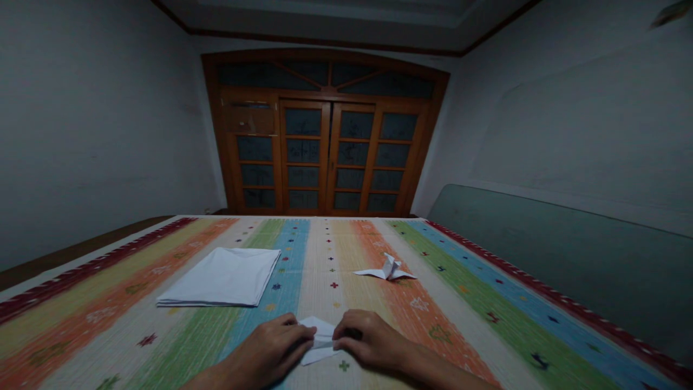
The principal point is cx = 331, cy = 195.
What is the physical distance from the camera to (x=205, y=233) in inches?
27.66

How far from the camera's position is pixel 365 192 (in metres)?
2.427

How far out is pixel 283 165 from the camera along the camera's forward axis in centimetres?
225.3

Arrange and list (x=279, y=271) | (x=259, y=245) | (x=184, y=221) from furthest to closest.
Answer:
(x=184, y=221), (x=259, y=245), (x=279, y=271)

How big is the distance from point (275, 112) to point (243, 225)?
179.3 cm

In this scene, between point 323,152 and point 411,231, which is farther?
point 323,152

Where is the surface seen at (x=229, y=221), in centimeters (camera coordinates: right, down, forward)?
(-49.5, 16.7, 81.6)

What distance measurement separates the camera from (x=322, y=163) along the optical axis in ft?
7.202

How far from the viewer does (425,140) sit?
84.78 inches

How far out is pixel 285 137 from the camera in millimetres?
2028

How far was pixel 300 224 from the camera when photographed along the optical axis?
81.9 centimetres

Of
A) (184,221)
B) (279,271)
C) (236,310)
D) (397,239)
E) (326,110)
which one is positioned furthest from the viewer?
(326,110)

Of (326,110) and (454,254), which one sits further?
(326,110)

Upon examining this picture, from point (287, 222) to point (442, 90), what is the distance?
260.9cm

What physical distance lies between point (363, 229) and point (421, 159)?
79.89 inches

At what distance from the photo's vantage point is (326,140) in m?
2.063

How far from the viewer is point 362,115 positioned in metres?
1.950

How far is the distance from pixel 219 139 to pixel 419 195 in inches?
108.61

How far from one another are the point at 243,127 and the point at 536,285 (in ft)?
8.423

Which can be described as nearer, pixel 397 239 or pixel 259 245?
pixel 259 245

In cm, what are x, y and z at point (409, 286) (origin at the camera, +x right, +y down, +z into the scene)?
(21.2, 32.7, 45.9)

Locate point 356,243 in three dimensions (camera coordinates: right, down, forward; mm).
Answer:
(97, 250, 671)

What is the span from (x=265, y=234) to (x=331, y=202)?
5.843 ft
